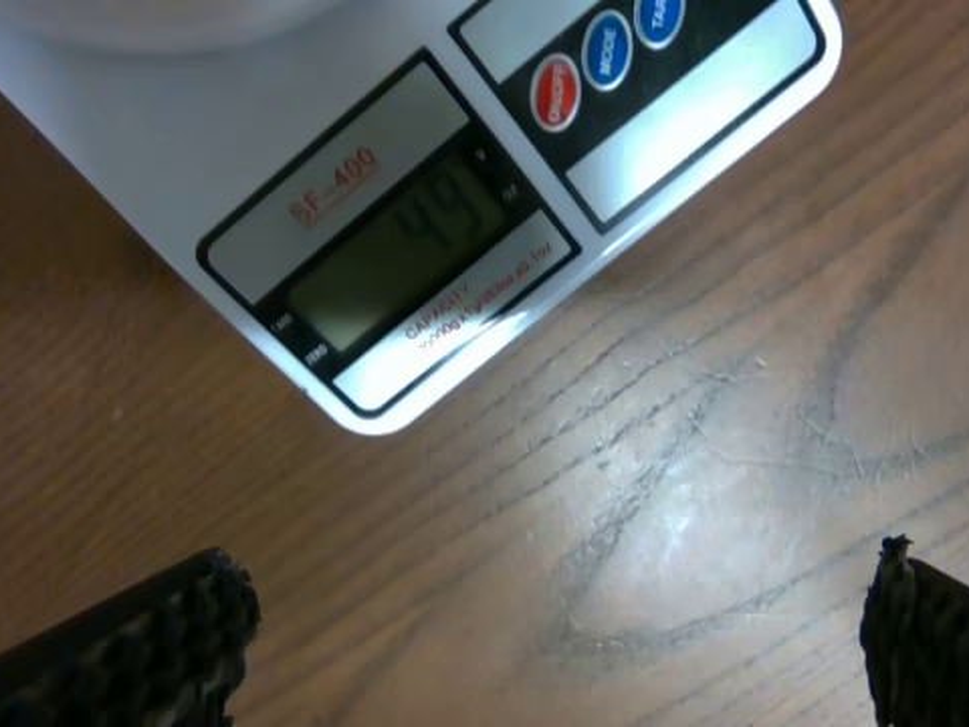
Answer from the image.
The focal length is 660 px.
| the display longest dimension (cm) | 5.1 |
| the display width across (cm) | 2.1 |
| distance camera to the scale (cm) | 14.3 |
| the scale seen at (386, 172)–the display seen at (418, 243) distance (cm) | 1.7 |
